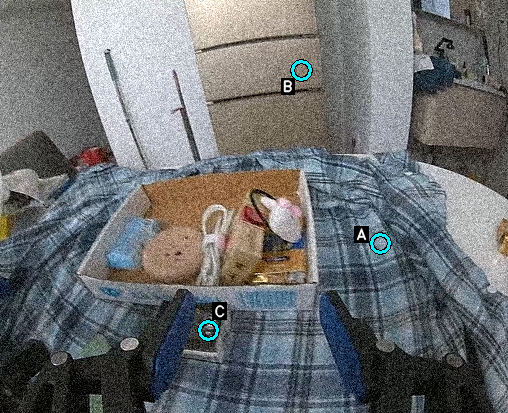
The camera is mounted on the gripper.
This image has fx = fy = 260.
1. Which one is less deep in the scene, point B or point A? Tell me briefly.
Point A is nearer.
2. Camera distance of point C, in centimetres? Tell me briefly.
Maybe 18.1 centimeters.
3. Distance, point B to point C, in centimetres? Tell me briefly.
105.6 centimeters
